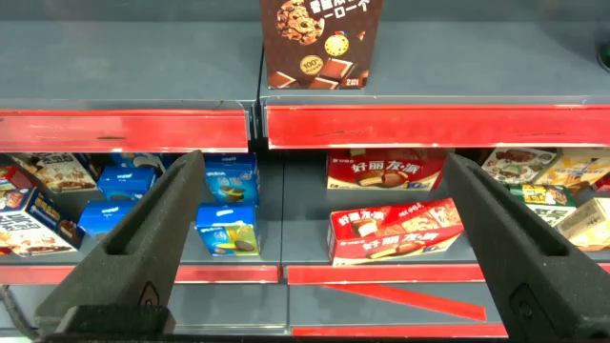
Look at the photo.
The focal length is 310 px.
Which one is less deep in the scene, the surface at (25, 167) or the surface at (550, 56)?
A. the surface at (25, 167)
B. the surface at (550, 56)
B
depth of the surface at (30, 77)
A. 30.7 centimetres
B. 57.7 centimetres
A
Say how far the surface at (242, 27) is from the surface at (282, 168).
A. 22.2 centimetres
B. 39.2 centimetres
B
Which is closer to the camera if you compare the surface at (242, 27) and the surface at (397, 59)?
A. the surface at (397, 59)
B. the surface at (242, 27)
A
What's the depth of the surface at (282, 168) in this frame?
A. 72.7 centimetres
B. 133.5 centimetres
A
